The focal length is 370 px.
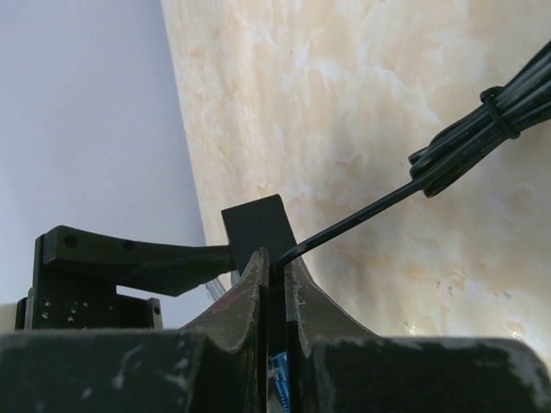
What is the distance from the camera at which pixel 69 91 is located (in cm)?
59.5

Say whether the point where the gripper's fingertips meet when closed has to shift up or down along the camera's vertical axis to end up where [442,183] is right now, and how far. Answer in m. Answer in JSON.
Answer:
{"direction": "up", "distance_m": 0.029}

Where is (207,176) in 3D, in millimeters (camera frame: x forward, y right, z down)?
(556, -100, -44)

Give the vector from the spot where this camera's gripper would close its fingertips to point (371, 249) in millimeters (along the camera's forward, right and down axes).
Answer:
(65, 54, 4)

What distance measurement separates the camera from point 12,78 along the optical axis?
560mm

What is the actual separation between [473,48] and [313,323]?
0.365 ft

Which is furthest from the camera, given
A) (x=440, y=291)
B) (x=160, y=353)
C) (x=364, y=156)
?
(x=364, y=156)

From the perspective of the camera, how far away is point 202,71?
1.439 ft

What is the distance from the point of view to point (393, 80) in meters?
0.165

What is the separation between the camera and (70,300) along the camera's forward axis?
20.5 cm

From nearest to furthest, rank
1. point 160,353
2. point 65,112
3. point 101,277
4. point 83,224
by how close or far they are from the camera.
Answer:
point 160,353
point 101,277
point 65,112
point 83,224

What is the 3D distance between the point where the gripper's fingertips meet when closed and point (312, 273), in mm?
155

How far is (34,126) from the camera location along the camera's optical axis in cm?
59.1

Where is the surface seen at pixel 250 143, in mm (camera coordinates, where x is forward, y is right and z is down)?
(351, -22, -59)

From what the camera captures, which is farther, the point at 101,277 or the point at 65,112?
the point at 65,112

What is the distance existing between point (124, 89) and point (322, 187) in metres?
0.504

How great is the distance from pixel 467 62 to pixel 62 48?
621 mm

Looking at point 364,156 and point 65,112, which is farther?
point 65,112

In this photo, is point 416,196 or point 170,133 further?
point 170,133

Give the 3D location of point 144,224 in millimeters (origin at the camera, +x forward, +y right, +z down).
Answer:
(713, -247, 33)

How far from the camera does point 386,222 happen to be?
19.4 centimetres

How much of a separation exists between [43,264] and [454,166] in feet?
0.675

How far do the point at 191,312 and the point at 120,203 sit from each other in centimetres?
28.5

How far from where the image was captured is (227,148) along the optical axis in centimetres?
42.5

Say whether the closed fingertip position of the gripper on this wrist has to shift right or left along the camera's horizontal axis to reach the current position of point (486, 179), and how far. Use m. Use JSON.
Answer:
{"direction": "right", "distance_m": 0.076}

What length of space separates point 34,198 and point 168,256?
0.514 meters

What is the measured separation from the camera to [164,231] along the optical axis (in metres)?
0.736
